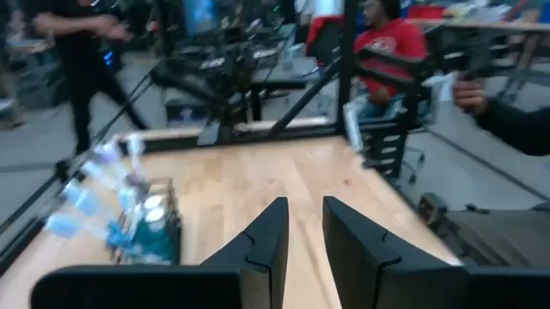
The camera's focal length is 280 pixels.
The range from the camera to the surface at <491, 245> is 65.3 cm.
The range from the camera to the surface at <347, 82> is 82.0 cm.
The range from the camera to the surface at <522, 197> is 176.4 cm.
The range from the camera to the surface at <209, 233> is 52.4 cm.
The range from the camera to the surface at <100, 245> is 50.6 cm.
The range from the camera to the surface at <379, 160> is 94.8 cm.
